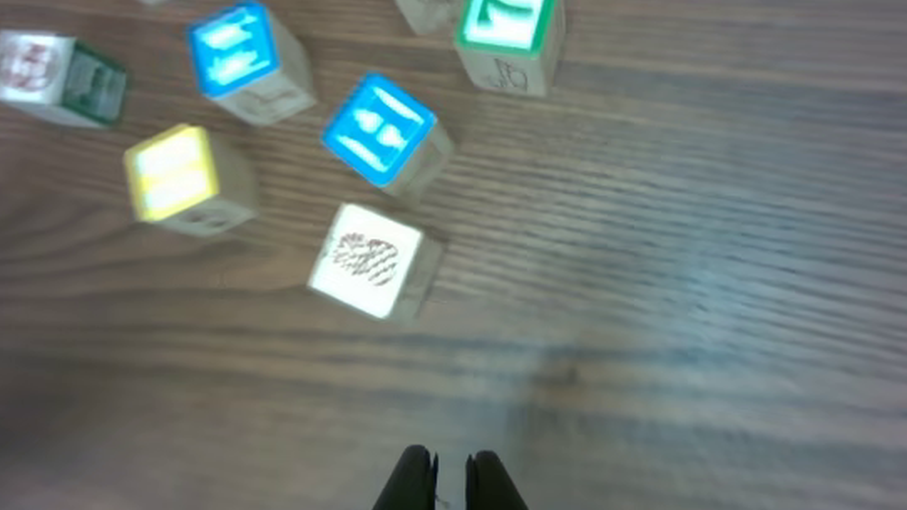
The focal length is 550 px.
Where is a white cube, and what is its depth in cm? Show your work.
Location: (56, 79)
Opposite edges: (48, 119), (67, 38)
Span in the image = sqrt((67 - 48)**2 + (119 - 38)**2) = 83 px
Actual span ~ 3.6 cm
Depth = focal length * actual span / span in the image = 550 * 3.6 / 83 = 23.9 cm
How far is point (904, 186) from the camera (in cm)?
17.3
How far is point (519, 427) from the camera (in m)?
0.192
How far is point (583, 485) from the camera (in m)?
0.185
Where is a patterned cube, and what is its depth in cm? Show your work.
Location: (385, 137)
Opposite edges: (347, 106), (436, 174)
Span in the image = sqrt((436 - 347)**2 + (174 - 106)**2) = 112 px
Actual span ~ 3.9 cm
Depth = focal length * actual span / span in the image = 550 * 3.9 / 112 = 19.2 cm
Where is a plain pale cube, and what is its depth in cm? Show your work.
Location: (379, 258)
Opposite edges: (325, 244), (429, 286)
Span in the image = sqrt((429 - 325)**2 + (286 - 244)**2) = 112 px
Actual span ~ 3.9 cm
Depth = focal length * actual span / span in the image = 550 * 3.9 / 112 = 19.2 cm
